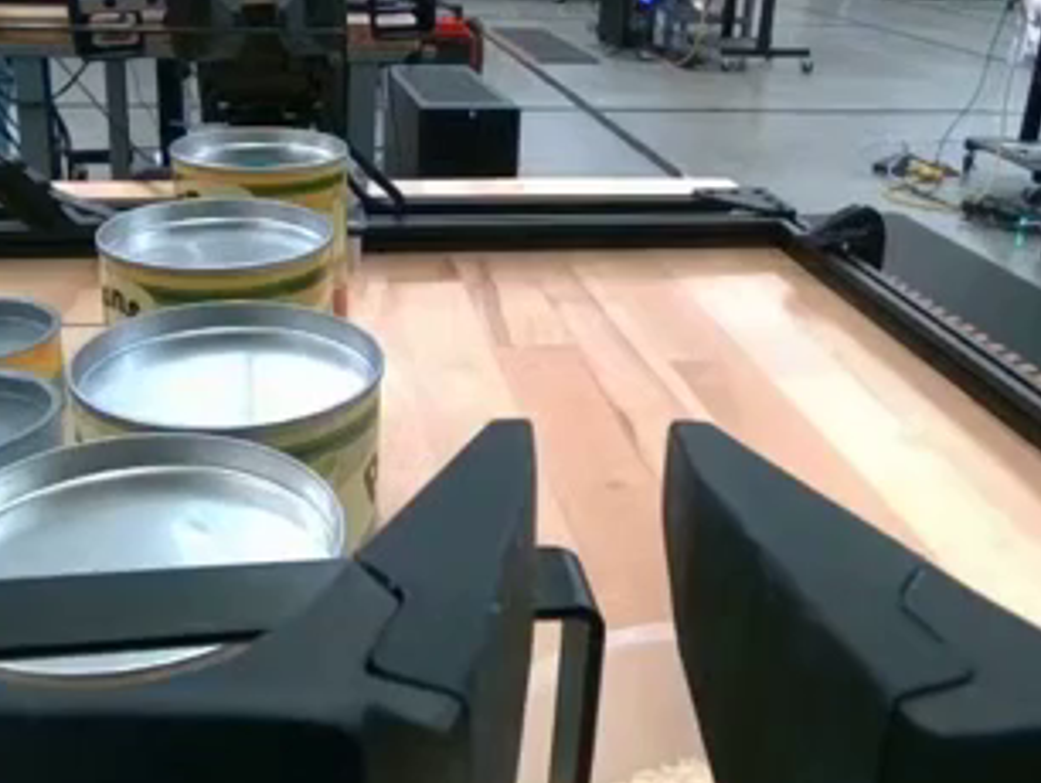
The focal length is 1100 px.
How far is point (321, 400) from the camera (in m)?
0.238
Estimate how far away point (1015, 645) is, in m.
0.064
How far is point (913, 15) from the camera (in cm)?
503.8
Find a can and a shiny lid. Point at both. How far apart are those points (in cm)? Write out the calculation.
Can: pixel (260, 372), depth ~ 24.3 cm
Shiny lid: pixel (219, 233), depth ~ 32.6 cm
Offset across the image ~ 4.7 cm
Depth offset = 32.6 - 24.3 = 8.3 cm
Total distance = sqrt(offset across the image**2 + depth offset**2) = sqrt(4.7**2 + 8.3**2) = 9.5 cm
